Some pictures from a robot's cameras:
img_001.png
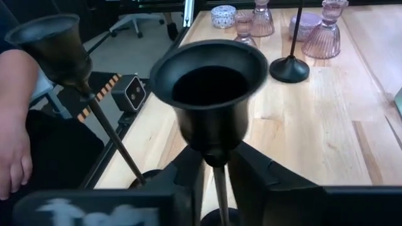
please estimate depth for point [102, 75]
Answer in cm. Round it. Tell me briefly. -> About 200 cm.
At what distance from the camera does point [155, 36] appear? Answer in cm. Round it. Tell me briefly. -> 244 cm, roughly.
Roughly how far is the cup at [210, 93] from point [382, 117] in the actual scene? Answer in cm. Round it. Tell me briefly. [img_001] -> Looks like 31 cm.
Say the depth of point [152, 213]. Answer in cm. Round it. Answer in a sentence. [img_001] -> I'd say 3 cm.
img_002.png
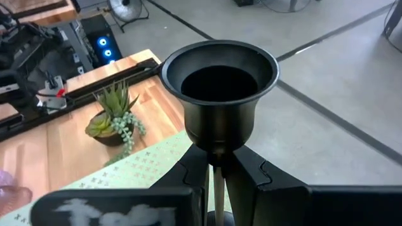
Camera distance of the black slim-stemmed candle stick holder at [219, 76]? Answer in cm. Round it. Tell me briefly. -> 10 cm or so.
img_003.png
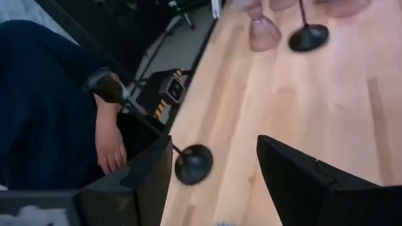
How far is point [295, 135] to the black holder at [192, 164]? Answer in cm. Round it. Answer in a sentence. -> I'd say 15 cm.
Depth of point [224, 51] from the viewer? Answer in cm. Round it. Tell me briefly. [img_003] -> Roughly 49 cm.
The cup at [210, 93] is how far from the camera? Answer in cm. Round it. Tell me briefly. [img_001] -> 9 cm from the camera.
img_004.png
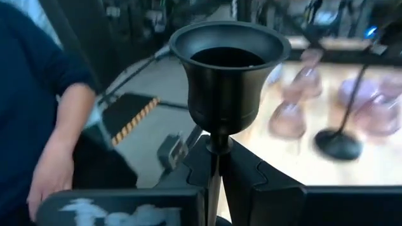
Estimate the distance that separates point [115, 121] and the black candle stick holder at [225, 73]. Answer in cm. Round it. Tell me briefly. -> About 197 cm apart.
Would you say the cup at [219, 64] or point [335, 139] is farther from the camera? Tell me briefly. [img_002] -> Point [335, 139], by depth.
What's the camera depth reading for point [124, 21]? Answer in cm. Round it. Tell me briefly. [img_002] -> Approximately 295 cm.
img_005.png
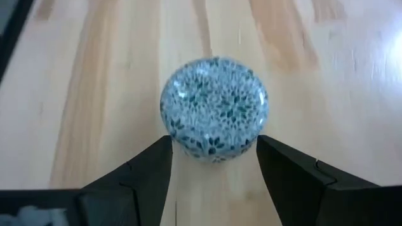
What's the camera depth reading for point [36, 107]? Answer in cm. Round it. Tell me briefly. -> 16 cm.
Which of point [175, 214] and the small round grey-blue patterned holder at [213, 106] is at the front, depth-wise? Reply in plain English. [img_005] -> The small round grey-blue patterned holder at [213, 106], by the look of it.
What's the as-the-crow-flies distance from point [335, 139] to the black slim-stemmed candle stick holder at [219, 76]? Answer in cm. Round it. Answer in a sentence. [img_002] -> That's roughly 157 cm.
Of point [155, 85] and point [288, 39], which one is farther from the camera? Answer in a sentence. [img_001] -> That would be point [288, 39].
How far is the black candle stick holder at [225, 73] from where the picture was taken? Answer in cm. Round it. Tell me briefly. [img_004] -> 6 cm.
